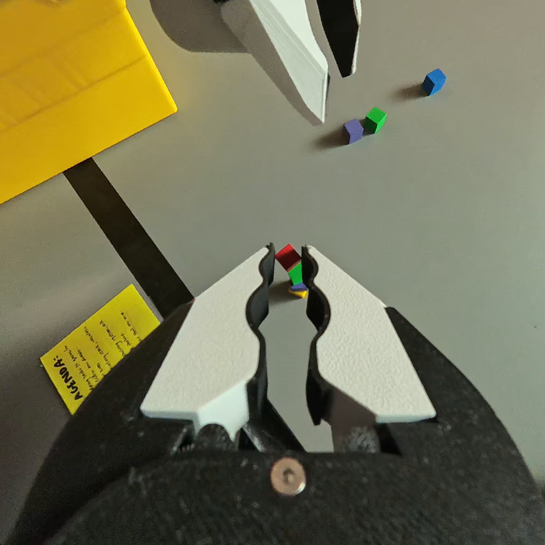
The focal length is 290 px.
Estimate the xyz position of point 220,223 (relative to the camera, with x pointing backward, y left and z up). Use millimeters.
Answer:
(-209, 36, 35)

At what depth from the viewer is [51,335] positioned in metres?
0.211

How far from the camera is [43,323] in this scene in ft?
0.700

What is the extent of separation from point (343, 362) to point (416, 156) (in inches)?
7.12

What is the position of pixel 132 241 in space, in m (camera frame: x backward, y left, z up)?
(-0.216, 0.100, 0.022)

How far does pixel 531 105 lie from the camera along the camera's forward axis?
19.2 cm

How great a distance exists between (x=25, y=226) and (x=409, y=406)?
11.02 inches

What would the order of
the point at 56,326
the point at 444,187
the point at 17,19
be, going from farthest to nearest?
the point at 56,326 > the point at 444,187 > the point at 17,19

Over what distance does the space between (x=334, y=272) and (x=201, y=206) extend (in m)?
0.137

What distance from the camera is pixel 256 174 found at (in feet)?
0.699

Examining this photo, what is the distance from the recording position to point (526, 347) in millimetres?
164

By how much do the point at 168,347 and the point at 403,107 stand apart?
0.737 ft

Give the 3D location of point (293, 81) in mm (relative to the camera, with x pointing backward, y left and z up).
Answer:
(-111, -8, 73)

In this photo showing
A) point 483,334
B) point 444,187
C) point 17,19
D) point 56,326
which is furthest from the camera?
point 56,326

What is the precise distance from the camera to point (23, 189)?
0.758 feet

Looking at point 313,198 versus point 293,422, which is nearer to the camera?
point 293,422

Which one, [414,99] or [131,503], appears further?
[414,99]

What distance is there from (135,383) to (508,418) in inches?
7.72

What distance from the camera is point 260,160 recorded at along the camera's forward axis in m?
0.215

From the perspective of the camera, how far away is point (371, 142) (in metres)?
0.205

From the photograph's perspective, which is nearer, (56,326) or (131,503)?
(131,503)

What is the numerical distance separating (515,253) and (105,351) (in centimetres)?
27.3

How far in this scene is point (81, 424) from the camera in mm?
64
